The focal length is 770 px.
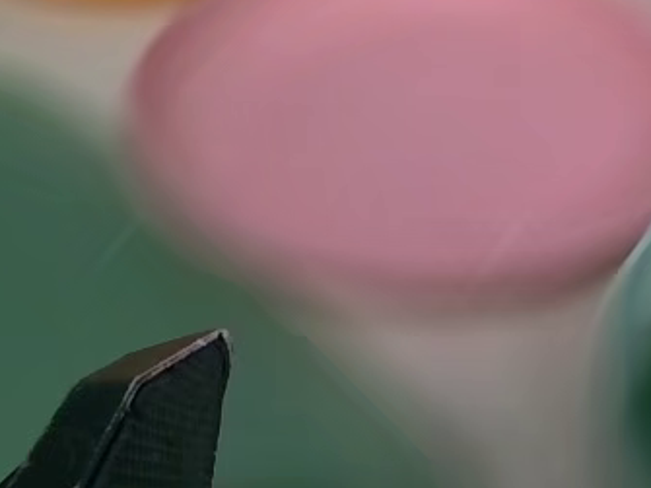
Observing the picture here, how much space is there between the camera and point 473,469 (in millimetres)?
175

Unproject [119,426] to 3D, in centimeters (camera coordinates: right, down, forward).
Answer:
(-1.8, 1.7, 7.1)

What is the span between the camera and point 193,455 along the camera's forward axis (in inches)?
3.39

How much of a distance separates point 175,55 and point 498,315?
168mm

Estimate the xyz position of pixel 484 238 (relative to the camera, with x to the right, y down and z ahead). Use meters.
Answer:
(0.047, -0.002, 0.221)

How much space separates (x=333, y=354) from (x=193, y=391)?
118 mm

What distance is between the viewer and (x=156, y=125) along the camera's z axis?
27.9cm

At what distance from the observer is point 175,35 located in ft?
1.014

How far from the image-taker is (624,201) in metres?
0.220

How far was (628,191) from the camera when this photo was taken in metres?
0.223

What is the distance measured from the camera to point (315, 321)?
0.703ft

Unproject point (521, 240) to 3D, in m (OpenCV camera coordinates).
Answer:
(0.057, -0.001, 0.217)

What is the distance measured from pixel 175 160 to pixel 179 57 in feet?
0.191

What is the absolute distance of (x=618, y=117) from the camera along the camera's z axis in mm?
255

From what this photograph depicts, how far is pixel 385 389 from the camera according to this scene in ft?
0.639
